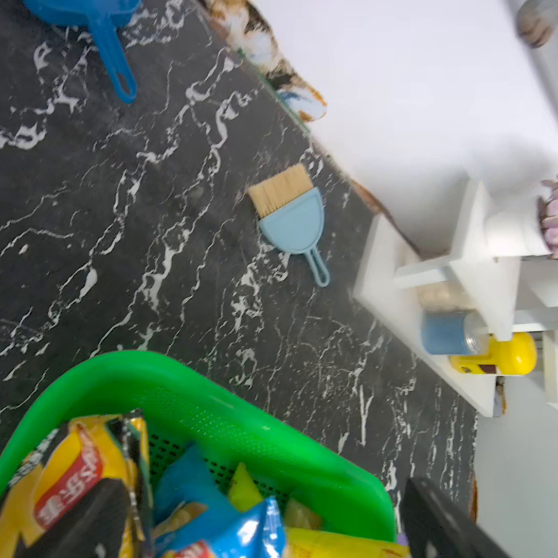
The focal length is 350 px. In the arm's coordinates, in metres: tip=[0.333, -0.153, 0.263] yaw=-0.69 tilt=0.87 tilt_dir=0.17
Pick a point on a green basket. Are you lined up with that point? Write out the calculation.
Green basket: pixel (119, 382)
Where the gripper would land if it went straight down: (150, 436)
Gap right in the picture ≈ 0.004 m
Gap up in the picture ≈ 0.020 m
Picture right, in the arm's axes = (cos(yaw), sin(yaw)) = (cos(-0.69), sin(-0.69)) = (0.771, -0.637)
Picture up, in the arm's axes = (-sin(yaw), cos(yaw)) = (0.637, 0.771)
Move = gap right * picture right + gap up * picture up = 0.004 * (0.771, -0.637) + 0.020 * (0.637, 0.771) = (0.016, 0.013) m
Target = tip + move = (0.333, -0.153) + (0.016, 0.013) = (0.349, -0.140) m
Length of the move = sqrt(0.016^2 + 0.013^2) = 0.021 m
Lined up (within 0.02 m)? 0.021 >= 0.02, so no
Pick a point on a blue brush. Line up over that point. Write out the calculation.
Blue brush: pixel (286, 198)
Where the gripper would land if it went straight down: (150, 436)
Gap right in the picture ≈ 0.222 m
Gap up in the picture ≈ 0.230 m
Picture right, in the arm's axes = (cos(yaw), sin(yaw)) = (cos(-0.69), sin(-0.69)) = (0.771, -0.637)
Picture up, in the arm's axes = (-sin(yaw), cos(yaw)) = (0.637, 0.771)
Move = gap right * picture right + gap up * picture up = 0.222 * (0.771, -0.637) + 0.230 * (0.637, 0.771) = (0.318, 0.036) m
Target = tip + move = (0.333, -0.153) + (0.318, 0.036) = (0.651, -0.117) m
Length of the move = sqrt(0.318^2 + 0.036^2) = 0.320 m
Lined up to begin with (within 0.02 m)? 0.320 >= 0.02, so no
